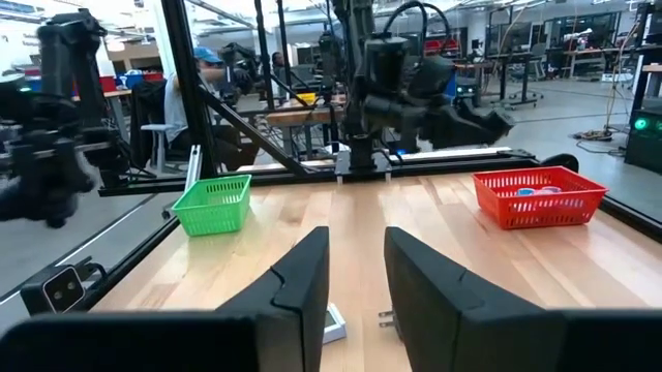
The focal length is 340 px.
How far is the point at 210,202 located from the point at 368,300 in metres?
0.413

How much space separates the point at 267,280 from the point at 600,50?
6106 mm

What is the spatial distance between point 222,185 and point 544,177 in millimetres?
585

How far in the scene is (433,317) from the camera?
2.64 inches

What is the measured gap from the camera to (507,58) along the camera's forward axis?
15.780ft

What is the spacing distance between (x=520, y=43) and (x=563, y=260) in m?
5.350

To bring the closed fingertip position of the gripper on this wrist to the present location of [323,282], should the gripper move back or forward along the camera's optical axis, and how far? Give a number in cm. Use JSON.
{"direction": "back", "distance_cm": 2.4}

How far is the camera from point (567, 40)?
4.615 meters

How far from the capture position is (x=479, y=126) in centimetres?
43.1

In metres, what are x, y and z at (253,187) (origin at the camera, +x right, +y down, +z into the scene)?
(-0.174, 0.011, 0.775)

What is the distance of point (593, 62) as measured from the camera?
465.5 centimetres

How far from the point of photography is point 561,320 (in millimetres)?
35

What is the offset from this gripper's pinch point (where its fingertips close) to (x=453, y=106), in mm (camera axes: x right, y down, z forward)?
(149, -116, 323)

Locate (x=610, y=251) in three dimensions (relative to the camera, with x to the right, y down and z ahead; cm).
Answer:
(35.0, 8.6, 41.5)

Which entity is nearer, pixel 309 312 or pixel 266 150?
pixel 309 312

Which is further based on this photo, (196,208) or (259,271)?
(196,208)

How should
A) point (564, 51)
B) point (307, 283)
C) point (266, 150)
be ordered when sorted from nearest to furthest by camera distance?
1. point (307, 283)
2. point (266, 150)
3. point (564, 51)

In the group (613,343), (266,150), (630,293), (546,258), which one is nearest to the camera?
(613,343)

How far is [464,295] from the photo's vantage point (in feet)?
0.204

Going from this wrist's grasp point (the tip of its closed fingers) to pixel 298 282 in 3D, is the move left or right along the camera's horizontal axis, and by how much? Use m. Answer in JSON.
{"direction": "left", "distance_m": 0.017}

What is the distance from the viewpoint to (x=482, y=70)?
4911mm

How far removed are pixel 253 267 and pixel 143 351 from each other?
444mm

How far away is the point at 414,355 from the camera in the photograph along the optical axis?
7.9cm

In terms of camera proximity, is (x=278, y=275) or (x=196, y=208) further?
(x=196, y=208)

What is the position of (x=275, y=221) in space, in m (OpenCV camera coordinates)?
(-0.095, 0.068, 0.590)

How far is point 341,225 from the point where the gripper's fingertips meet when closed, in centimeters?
44.7

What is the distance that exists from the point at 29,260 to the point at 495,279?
9.777 ft
